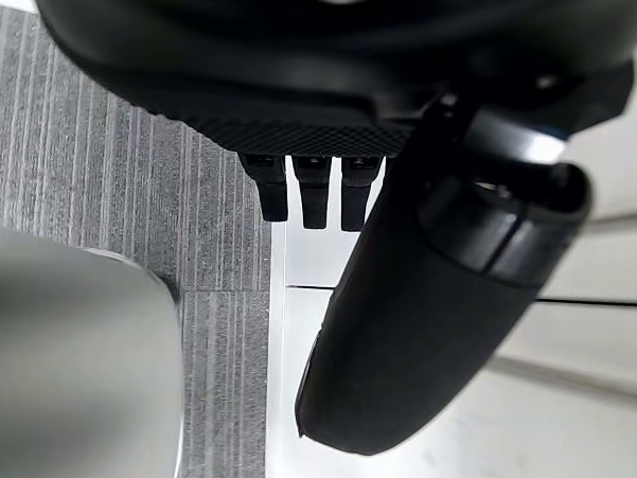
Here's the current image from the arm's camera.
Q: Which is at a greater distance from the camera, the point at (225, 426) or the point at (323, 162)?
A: the point at (225, 426)
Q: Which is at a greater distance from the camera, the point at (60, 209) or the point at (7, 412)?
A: the point at (60, 209)
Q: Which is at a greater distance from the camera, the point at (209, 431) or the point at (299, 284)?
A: the point at (209, 431)
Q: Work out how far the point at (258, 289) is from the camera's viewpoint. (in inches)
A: 24.0 in
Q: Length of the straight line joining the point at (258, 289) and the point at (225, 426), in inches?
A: 9.8 in
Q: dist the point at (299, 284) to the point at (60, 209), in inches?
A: 15.2 in
